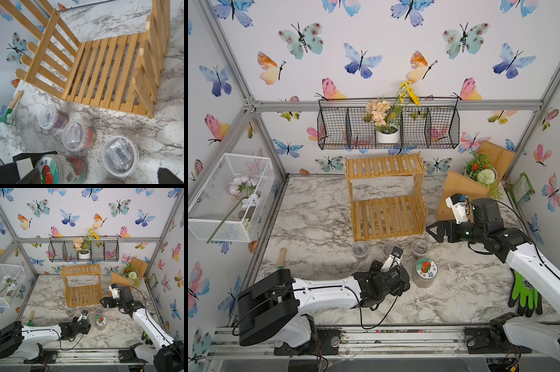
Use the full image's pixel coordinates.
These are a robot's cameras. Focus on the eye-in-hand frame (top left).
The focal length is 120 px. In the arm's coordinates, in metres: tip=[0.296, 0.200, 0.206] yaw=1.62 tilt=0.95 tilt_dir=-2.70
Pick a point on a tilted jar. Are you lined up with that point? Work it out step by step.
Tilted jar: pixel (59, 174)
Where the gripper would land if lowered straight down: (136, 168)
Gap right in the picture ≈ -0.130 m
Gap up in the picture ≈ -0.013 m
Picture right, in the arm's axes = (cos(yaw), sin(yaw)) = (cos(1.62), sin(1.62)) = (-0.049, 0.999)
Picture up, in the arm's axes = (-sin(yaw), cos(yaw)) = (-0.999, -0.049)
Move = gap right × picture right + gap up × picture up = -0.130 × (-0.049, 0.999) + (-0.013) × (-0.999, -0.049) = (0.019, -0.129) m
Target = tip + move = (0.296, 0.200) + (0.019, -0.129) = (0.315, 0.071) m
Length of the move = √(0.019² + (-0.129)²) = 0.130 m
Lined up (within 0.02 m)? 0.130 ≥ 0.02, so no
